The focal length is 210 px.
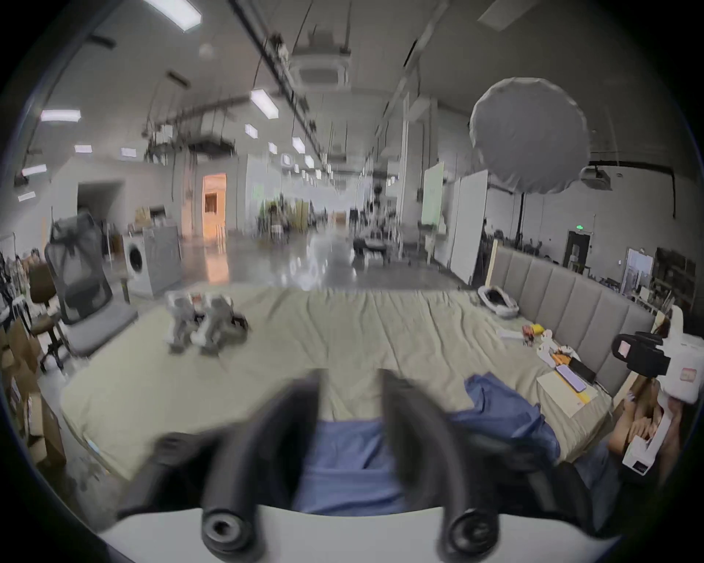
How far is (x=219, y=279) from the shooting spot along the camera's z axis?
2.596 metres

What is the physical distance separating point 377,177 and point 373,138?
155.7cm

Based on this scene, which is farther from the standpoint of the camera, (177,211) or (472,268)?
(177,211)

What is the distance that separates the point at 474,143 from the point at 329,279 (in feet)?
7.920

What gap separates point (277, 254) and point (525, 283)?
4293 millimetres

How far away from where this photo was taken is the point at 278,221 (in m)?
6.188

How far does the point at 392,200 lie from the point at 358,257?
380.1 centimetres

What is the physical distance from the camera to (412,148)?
17.388 feet

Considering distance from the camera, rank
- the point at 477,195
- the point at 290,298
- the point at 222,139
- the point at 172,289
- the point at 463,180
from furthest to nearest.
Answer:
1. the point at 222,139
2. the point at 463,180
3. the point at 477,195
4. the point at 172,289
5. the point at 290,298

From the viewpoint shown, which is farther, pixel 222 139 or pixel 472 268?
pixel 222 139

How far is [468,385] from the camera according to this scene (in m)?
0.502

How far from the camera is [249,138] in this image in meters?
5.681

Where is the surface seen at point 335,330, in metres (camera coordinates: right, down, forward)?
(-0.062, 0.179, 0.774)

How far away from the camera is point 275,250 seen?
15.242ft

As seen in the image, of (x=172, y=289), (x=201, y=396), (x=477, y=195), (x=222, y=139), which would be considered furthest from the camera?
(x=222, y=139)

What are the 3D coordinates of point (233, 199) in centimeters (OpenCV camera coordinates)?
(-408.1, -286.6, 610.9)

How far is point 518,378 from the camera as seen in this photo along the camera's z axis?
19.95 inches

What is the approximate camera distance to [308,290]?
1.142m

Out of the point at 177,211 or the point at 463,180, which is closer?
the point at 463,180

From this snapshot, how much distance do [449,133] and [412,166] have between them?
7.593ft

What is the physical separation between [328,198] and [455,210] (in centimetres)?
511.7

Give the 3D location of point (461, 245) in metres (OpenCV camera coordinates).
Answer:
(1.860, -0.628, 3.195)

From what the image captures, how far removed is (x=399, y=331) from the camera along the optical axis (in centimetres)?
79.0
